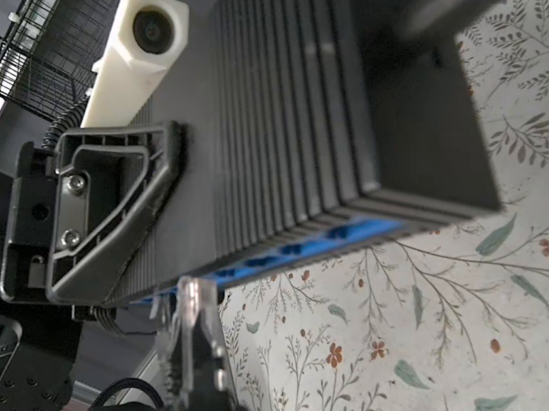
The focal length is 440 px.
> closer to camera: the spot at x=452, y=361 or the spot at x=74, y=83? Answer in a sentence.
From the camera's viewpoint, the closer of the spot at x=452, y=361 and the spot at x=74, y=83 is the spot at x=452, y=361.
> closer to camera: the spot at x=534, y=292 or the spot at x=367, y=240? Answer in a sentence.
From the camera's viewpoint, the closer of the spot at x=534, y=292 and the spot at x=367, y=240 is the spot at x=367, y=240.
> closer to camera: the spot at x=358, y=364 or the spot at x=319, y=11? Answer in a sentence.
From the camera's viewpoint, the closer of the spot at x=358, y=364 and the spot at x=319, y=11 is the spot at x=319, y=11.
